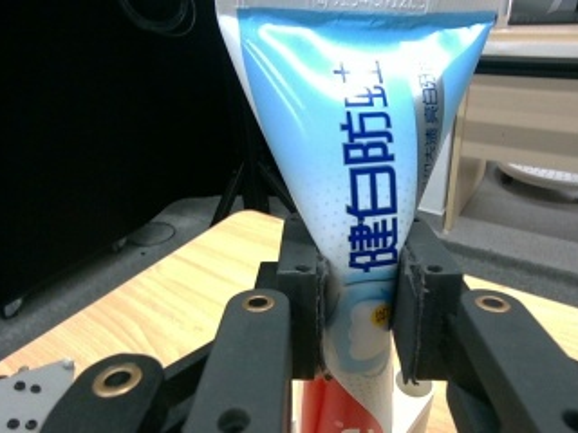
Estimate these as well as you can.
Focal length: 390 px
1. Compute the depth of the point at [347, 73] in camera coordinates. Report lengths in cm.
7.6 centimeters
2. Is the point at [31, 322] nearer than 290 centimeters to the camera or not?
Yes
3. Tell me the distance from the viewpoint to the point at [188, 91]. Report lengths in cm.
155.2 centimeters
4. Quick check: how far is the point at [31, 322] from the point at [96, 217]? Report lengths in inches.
15.3 inches
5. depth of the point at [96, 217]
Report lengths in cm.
144.1 centimeters
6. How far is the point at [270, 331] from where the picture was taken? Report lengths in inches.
2.5 inches
